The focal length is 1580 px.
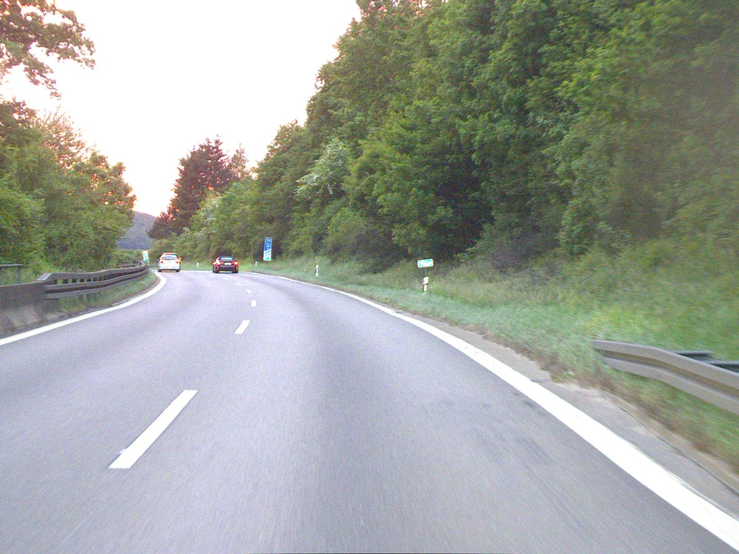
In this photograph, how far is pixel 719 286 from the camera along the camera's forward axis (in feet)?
88.2

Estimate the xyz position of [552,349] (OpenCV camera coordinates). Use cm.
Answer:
(262, 102, 2258)

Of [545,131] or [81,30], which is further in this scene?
[545,131]

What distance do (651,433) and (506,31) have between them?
4604 cm

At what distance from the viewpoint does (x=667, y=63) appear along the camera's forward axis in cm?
3609

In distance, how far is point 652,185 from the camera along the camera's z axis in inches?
1677

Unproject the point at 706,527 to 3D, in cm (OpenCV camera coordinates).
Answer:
(199, 147, 936)

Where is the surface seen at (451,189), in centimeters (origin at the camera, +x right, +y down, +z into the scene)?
(354, -377, 6838)

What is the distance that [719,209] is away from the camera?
32712 millimetres

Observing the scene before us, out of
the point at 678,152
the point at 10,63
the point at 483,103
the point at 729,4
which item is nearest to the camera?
the point at 729,4

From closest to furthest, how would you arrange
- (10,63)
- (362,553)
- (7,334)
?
(362,553) < (7,334) < (10,63)

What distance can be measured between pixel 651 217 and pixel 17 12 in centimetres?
1886

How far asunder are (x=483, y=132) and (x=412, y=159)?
35.6 feet

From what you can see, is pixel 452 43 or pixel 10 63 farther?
pixel 452 43

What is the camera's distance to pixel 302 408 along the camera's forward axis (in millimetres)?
15668

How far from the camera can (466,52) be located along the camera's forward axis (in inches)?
2502

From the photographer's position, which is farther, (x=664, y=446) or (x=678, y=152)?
(x=678, y=152)

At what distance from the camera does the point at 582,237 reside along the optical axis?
4539cm

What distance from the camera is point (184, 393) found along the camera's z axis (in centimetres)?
1721

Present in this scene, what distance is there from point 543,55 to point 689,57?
2066 centimetres

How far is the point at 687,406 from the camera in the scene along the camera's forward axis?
14174 mm

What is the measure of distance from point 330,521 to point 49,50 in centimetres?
3598

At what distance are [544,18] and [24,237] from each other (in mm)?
19636
